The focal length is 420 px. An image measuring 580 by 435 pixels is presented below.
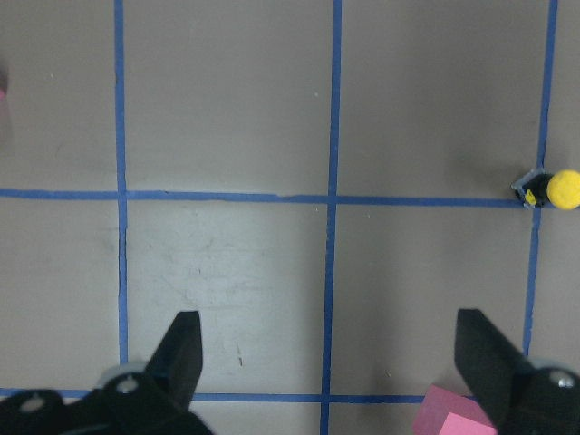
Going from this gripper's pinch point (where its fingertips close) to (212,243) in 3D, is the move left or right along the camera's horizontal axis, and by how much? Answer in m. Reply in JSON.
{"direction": "left", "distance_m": 0.109}

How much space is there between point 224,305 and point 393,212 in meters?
0.224

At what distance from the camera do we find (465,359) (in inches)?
5.33

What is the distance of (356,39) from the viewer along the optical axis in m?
0.469

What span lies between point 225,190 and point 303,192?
0.291 ft

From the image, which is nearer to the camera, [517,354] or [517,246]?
[517,354]

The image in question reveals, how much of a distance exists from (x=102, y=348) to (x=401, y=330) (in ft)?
1.156

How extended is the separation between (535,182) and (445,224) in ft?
0.340

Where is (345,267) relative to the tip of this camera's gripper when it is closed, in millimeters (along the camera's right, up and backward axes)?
(45, -21, -333)

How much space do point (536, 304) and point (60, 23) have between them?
63.0cm

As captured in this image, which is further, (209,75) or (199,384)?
(199,384)

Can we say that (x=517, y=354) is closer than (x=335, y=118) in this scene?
Yes

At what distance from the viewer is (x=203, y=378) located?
502 mm

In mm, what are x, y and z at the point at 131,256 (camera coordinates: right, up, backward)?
(-190, -47, -487)

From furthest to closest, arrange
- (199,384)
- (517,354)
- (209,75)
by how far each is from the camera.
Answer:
1. (199,384)
2. (209,75)
3. (517,354)

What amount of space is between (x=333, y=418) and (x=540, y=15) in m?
0.521

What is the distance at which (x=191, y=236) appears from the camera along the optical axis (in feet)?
1.594

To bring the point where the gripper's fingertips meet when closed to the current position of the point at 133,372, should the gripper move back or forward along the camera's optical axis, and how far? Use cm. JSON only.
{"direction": "back", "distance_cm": 5.5}

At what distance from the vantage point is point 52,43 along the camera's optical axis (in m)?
0.463

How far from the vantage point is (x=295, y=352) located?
501mm

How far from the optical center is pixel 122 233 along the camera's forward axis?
0.484 meters

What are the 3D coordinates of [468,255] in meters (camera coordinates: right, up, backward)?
(0.199, -0.045, -0.494)

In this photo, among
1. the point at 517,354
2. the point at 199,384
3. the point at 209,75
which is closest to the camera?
the point at 517,354

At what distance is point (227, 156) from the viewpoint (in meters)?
0.478

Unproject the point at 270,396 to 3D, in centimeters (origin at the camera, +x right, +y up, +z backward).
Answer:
(-3.2, -21.5, -50.5)

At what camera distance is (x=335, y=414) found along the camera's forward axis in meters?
0.508

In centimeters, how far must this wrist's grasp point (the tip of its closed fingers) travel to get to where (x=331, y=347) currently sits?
36.2
